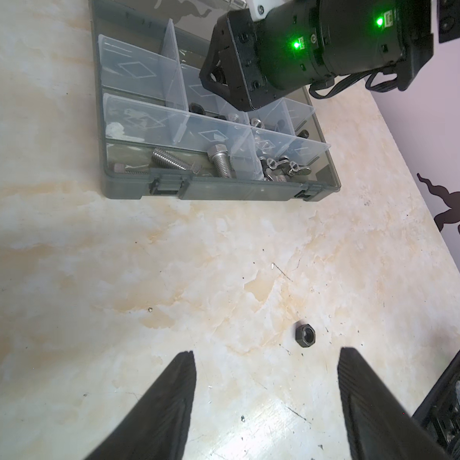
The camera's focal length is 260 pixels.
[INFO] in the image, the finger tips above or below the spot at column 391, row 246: below
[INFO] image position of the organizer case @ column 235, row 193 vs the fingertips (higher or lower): higher
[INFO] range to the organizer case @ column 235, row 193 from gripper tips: 0.216 metres
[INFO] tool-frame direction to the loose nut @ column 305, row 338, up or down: down
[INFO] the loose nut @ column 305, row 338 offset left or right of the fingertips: right: 0.050 metres
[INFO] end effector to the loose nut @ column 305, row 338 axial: 0.146 metres
